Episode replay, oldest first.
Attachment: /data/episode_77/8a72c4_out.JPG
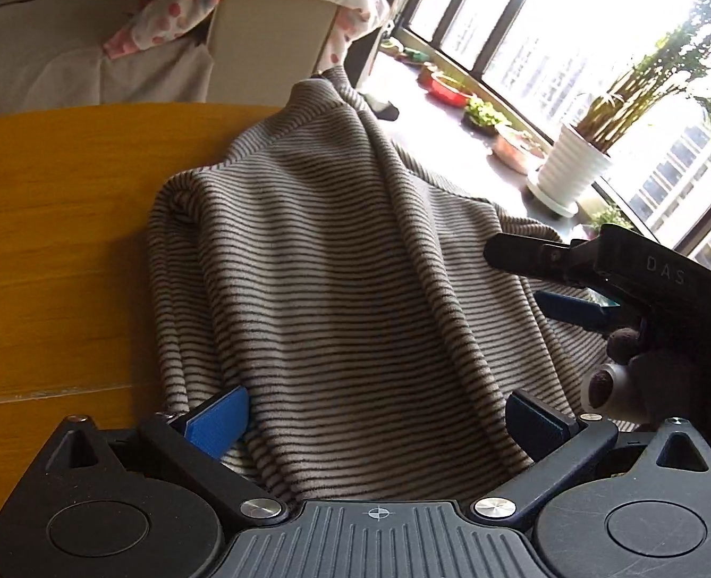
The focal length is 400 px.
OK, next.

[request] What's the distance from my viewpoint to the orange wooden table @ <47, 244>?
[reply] ~16.9 centimeters
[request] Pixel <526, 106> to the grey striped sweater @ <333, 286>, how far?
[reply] ~275.2 centimeters
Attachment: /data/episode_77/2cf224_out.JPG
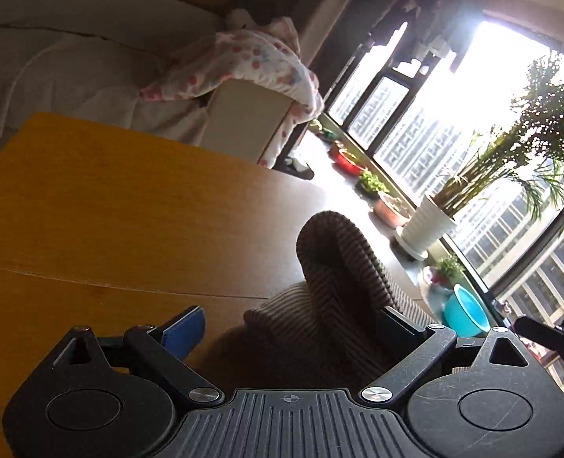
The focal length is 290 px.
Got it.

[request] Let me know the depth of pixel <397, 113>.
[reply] ~278.1 centimeters
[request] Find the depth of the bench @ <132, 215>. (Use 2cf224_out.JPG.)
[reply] ~24.9 centimeters
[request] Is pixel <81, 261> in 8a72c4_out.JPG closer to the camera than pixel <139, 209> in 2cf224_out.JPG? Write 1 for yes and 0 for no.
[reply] 1
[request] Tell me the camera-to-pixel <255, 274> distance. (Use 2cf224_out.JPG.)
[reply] ~27.7 centimeters
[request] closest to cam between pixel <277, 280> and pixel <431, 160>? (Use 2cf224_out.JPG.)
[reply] pixel <277, 280>
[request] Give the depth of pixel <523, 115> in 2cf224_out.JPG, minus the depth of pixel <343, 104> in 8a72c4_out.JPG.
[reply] 114.8 centimeters
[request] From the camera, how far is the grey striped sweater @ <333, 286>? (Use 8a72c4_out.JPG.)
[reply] ~19.0 centimeters
